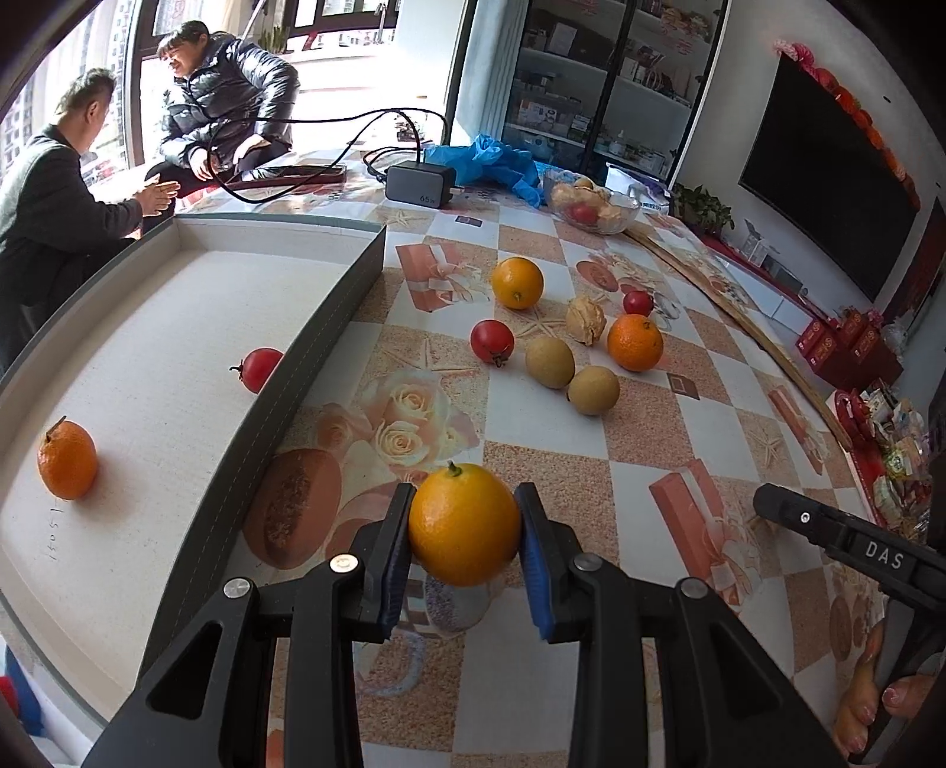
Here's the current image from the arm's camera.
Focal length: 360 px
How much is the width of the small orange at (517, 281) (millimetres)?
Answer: My estimate is 33mm.
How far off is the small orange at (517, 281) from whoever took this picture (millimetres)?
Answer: The depth is 216mm.
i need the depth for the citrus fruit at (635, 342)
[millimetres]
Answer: Close to 201mm.
